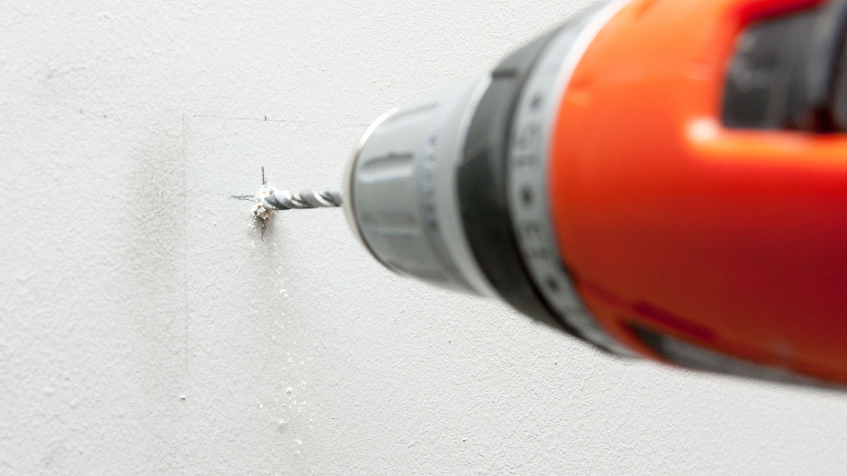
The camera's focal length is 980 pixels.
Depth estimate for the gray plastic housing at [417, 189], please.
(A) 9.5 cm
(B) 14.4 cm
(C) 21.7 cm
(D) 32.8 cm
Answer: C
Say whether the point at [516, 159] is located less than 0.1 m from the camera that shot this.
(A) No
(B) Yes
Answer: A
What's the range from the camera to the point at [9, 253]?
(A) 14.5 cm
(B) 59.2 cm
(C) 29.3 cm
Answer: C
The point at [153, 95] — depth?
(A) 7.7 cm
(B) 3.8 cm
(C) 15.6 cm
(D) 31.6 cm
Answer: D
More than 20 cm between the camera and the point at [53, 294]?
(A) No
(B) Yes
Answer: B
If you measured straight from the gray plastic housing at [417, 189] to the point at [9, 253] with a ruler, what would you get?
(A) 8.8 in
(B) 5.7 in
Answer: B
